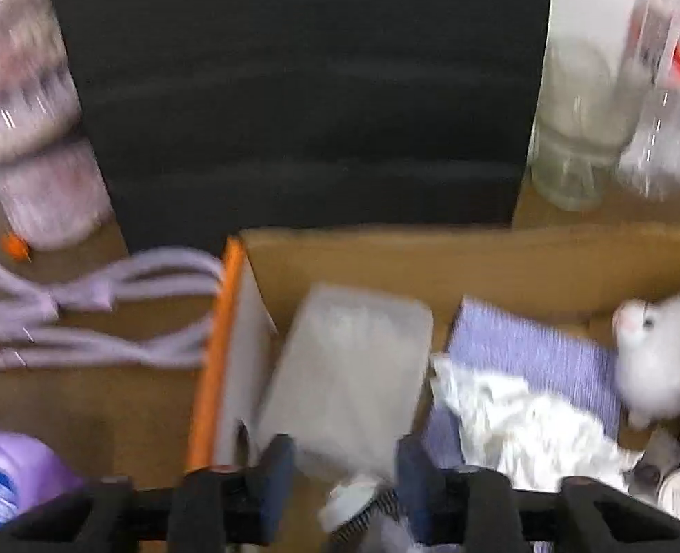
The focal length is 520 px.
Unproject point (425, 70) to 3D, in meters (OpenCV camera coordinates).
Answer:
(0.043, -0.105, 0.246)

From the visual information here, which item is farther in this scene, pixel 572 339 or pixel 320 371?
pixel 572 339

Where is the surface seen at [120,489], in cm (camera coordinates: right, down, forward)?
(-4.2, 4.0, 8.5)

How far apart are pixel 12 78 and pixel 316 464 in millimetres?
284

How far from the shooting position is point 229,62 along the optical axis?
247 mm

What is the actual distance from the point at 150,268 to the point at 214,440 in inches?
6.99

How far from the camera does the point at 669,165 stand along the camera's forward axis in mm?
346

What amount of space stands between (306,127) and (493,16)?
11.6 centimetres

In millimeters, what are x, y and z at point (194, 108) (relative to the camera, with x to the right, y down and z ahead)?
(-79, -93, 264)

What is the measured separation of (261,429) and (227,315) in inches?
2.01

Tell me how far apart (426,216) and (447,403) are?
0.13 meters

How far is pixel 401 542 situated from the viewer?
0.19m

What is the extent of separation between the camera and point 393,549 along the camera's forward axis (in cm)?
18.7

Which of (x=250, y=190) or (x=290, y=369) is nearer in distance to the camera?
(x=290, y=369)

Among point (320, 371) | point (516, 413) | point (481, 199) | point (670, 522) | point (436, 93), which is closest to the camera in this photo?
point (670, 522)

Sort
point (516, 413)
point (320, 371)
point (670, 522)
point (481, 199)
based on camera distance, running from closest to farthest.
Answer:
point (670, 522) < point (516, 413) < point (320, 371) < point (481, 199)

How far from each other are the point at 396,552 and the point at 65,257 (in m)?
0.31

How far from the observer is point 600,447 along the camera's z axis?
7.31 inches

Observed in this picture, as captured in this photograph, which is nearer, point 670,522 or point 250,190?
point 670,522

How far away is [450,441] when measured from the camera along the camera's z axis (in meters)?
0.22

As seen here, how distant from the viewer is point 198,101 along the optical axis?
0.860 ft

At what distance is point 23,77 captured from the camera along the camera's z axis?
25.8 centimetres

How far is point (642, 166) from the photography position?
0.35m
